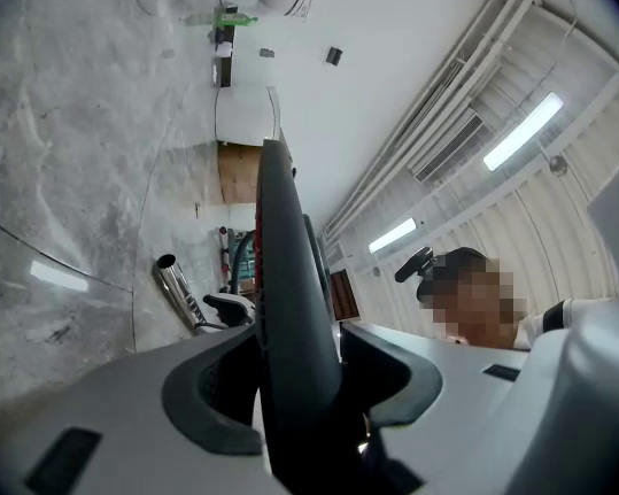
Looking through the camera, the point at (214, 277) is about 69.6 centimetres away.
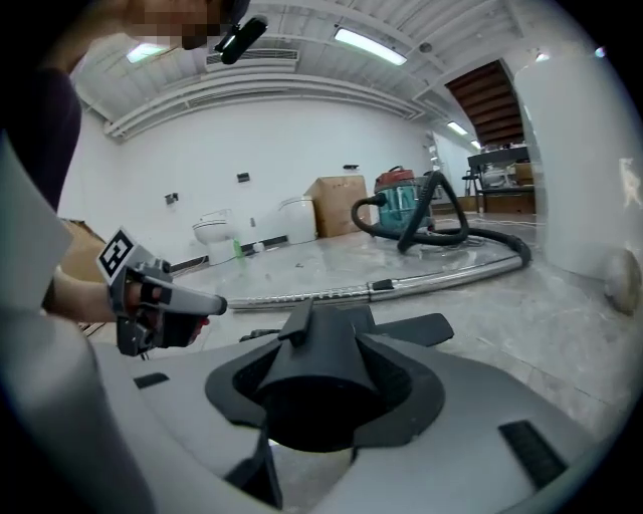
Looking through the camera, the point at (318, 284) is about 43.7 centimetres away.
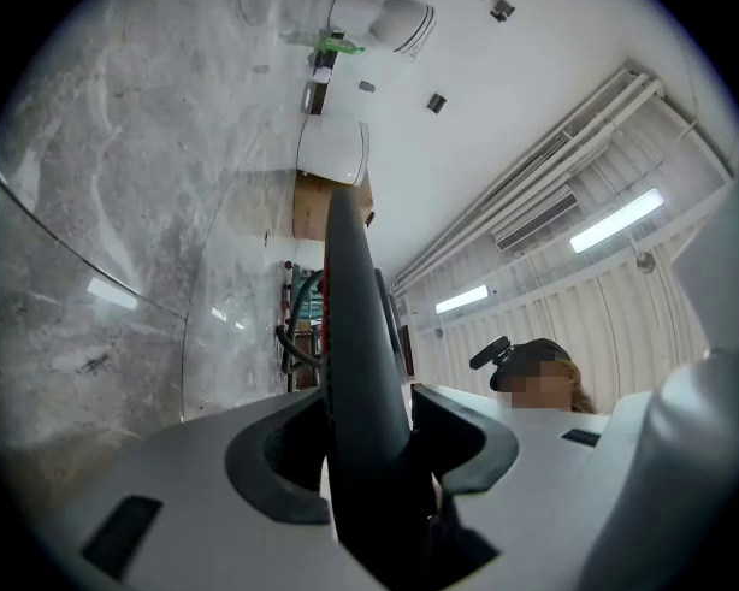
Looking through the camera, the point at (207, 228) is about 16.4 centimetres away.
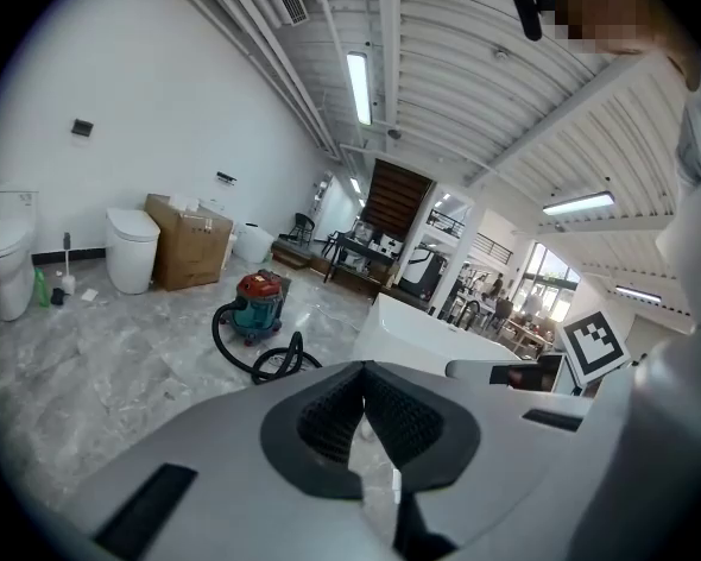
Looking through the camera, the point at (342, 183) is about 531.1 centimetres away.
